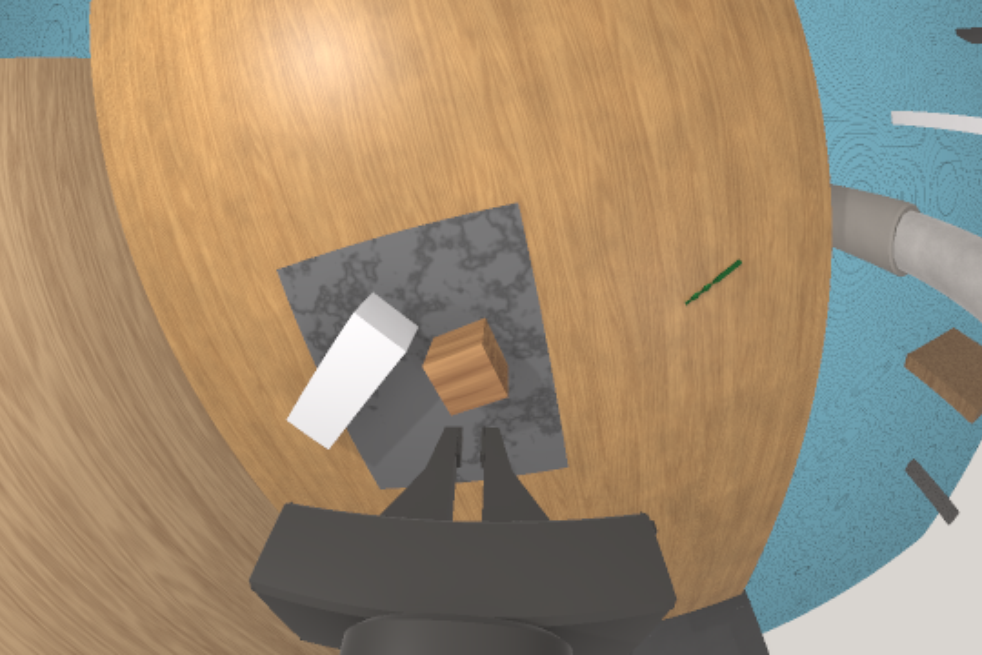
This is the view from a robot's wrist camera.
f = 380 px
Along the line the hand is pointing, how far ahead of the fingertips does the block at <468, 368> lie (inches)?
around 4.4 in

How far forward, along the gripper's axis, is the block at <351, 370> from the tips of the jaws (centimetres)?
around 12.0 cm

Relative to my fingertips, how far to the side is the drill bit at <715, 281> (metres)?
right: 0.208 m

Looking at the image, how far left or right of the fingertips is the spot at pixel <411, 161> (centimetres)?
left: 5.4 cm

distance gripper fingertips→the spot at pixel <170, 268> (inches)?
around 15.4 in

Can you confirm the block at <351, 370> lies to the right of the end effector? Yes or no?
no

